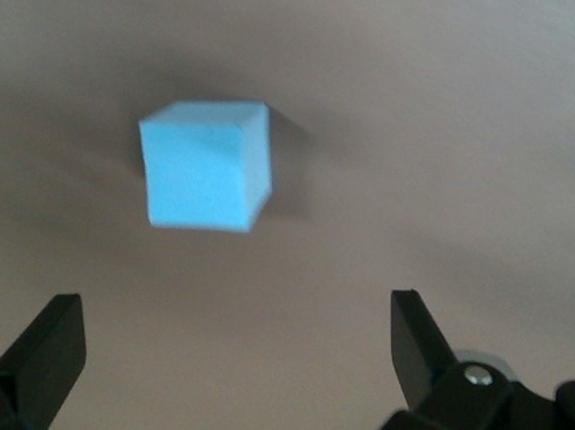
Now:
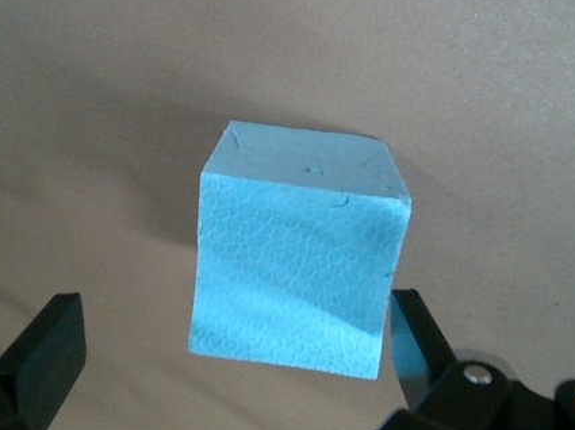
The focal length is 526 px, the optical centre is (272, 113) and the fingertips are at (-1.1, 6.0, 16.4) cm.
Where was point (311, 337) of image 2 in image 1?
[209, 207]
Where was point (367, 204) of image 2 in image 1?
[223, 132]
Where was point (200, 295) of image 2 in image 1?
[152, 192]
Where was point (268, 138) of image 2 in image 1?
[191, 107]
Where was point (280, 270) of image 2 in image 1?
[187, 172]
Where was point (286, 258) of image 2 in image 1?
[189, 166]
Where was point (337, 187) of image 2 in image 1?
[209, 125]
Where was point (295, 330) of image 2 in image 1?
[201, 204]
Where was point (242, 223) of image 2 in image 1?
[164, 149]
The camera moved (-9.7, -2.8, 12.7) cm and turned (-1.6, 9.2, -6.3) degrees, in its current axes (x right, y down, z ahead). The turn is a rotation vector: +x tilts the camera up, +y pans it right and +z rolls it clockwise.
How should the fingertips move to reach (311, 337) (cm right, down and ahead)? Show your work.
Same point in image 1: (209, 207)
Lens distortion: small
Without the rotation = (209, 207) rotated by (1.6, -9.2, 6.3) degrees = (112, 182)
Disparity in x = 112 − 311 = -199 px
Pixels from centre = 112 − 272 = -160 px
Depth = (focal length × move right − pixels from centre × move ahead) / disparity = (526 × (-9.7) − (-160) × 12.7) / (-199) = (-5102.2 − (-2032)) / (-199) = -3070.2 / (-199) = 15.4 cm
Right of the camera = (x − centre x) × depth / focal length = (311 − 272) × 15.4 / 526 = 1.1 cm
Down from the camera = (y − centre y) × depth / focal length = (337 − 113) × 15.4 / 526 = 6.6 cm
Offset = (right, down, depth) − fingertips = (1.1, 6.6, 15.4) − (-1.1, 6.0, 16.4) = (2.2, 0.6, -1.0) cm
Would closing now pinch that exact spot? maybe
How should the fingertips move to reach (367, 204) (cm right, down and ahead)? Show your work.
Same point in image 1: (223, 132)
Lens distortion: small
Without the rotation = (223, 132) rotated by (1.6, -9.2, 6.3) degrees = (135, 107)
Disparity in x = 135 − 367 = -232 px
Pixels from centre = 135 − 272 = -137 px
Depth = (focal length × move right − pixels from centre × move ahead) / disparity = (526 × (-9.7) − (-137) × 12.7) / (-232) = (-5102.2 − (-1739.9)) / (-232) = -3362.3 / (-232) = 14.5 cm
Right of the camera = (x − centre x) × depth / focal length = (367 − 272) × 14.5 / 526 = 2.6 cm
Down from the camera = (y − centre y) × depth / focal length = (204 − 113) × 14.5 / 526 = 2.5 cm
Offset = (right, down, depth) − fingertips = (2.6, 2.5, 14.5) − (-1.1, 6.0, 16.4) = (3.7, -3.5, -1.9) cm
Would closing now pinch that exact spot? no
